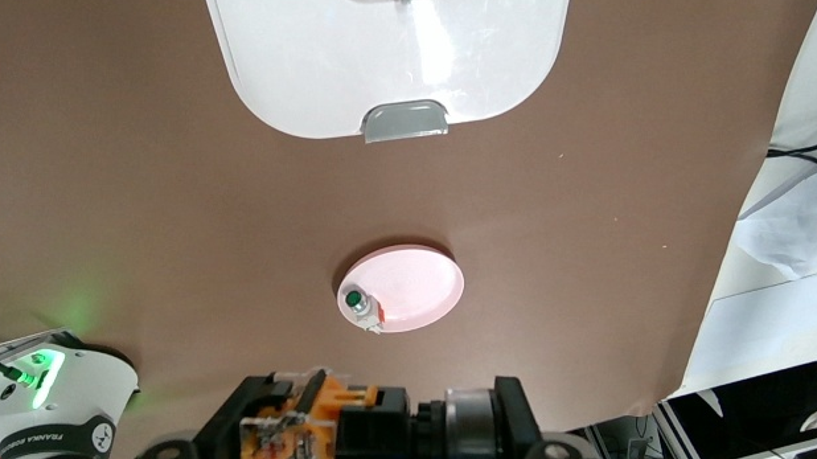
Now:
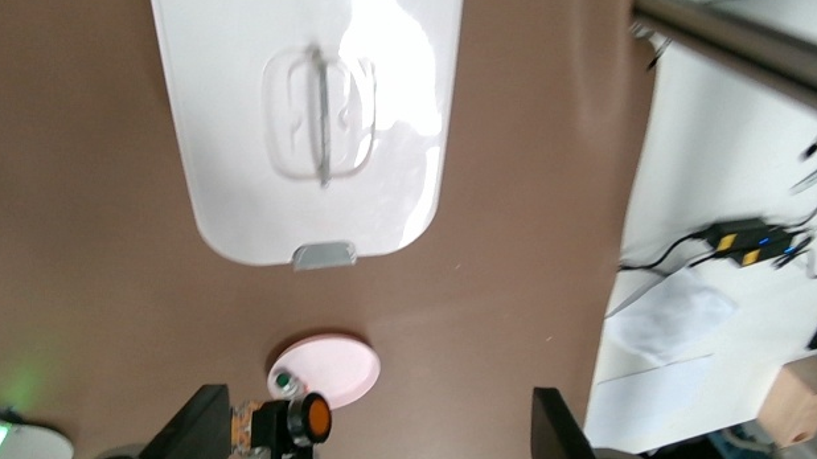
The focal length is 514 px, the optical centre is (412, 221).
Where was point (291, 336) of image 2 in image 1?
[362, 247]
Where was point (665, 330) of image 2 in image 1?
[810, 234]
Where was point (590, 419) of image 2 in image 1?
[698, 343]
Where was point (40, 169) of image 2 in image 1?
[37, 36]
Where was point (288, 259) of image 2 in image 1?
[357, 130]
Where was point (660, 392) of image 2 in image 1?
[787, 310]
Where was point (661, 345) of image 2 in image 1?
[801, 254]
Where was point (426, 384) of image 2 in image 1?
[516, 302]
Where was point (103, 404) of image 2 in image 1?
[161, 326]
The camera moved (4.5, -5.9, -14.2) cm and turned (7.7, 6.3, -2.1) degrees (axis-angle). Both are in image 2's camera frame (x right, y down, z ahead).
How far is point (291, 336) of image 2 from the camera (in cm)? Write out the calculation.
Same point in image 1: (362, 247)
Lens distortion: small
Corrected for the turn = (362, 247) rotated by (-7.7, -6.3, 2.1) degrees = (300, 315)
Disparity in y = 315 − 336 = -21 px
Pixels from centre = 315 − 221 = 94 px
Depth = (focal length × move down − pixels from centre × move ahead) / disparity = (514 × (-5.9) − 94 × (-14.2)) / (-21) = (-3032.6 − (-1334.8)) / (-21) = -1697.8 / (-21) = 80.8 cm
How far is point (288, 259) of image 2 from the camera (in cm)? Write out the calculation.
Same point in image 1: (357, 130)
Lens distortion: small
Corrected for the turn = (357, 130) rotated by (-7.7, -6.3, 2.1) degrees = (302, 196)
Disparity in y = 196 − 259 = -63 px
Pixels from centre = 196 − 221 = -25 px
Depth = (focal length × move down − pixels from centre × move ahead) / disparity = (514 × (-5.9) − (-25) × (-14.2)) / (-63) = (-3032.6 − 355) / (-63) = -3387.6 / (-63) = 53.8 cm
